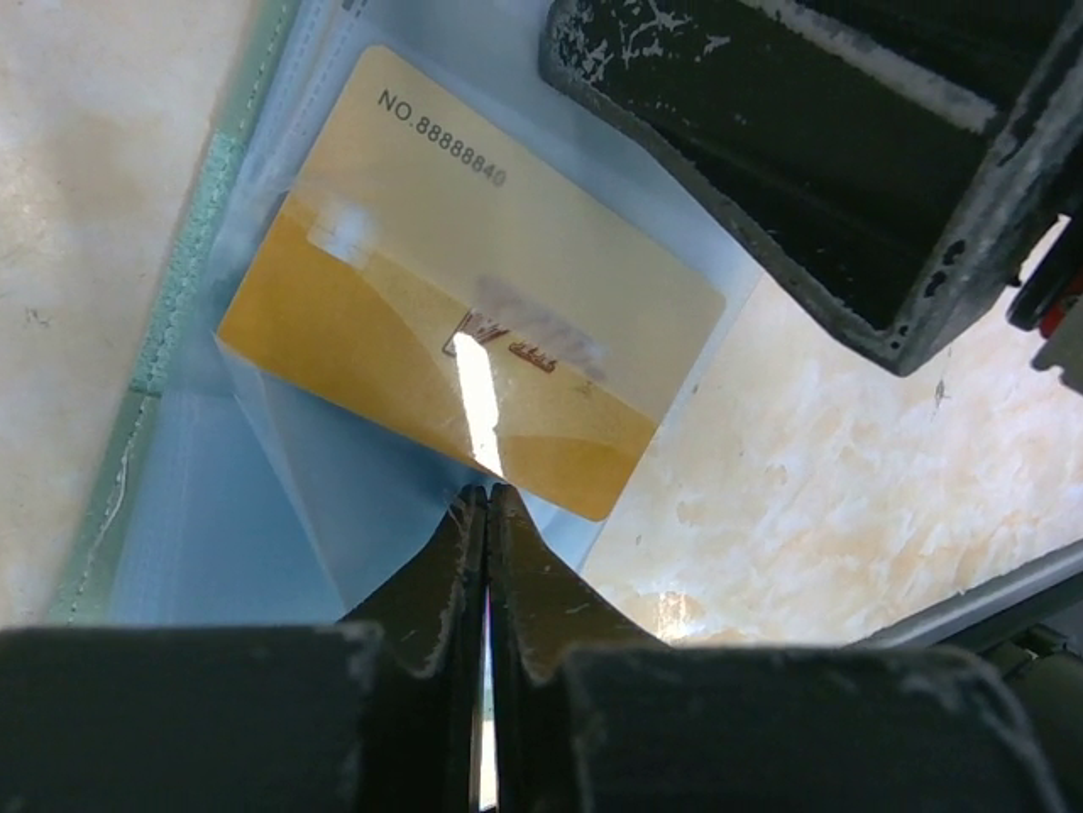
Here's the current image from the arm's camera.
Looking at the orange-yellow credit card, how wide is it in m? -> Approx. 0.055 m.
Compute the depth of the orange-yellow credit card in camera coordinates. Report lengths in m. -> Approx. 0.131 m.
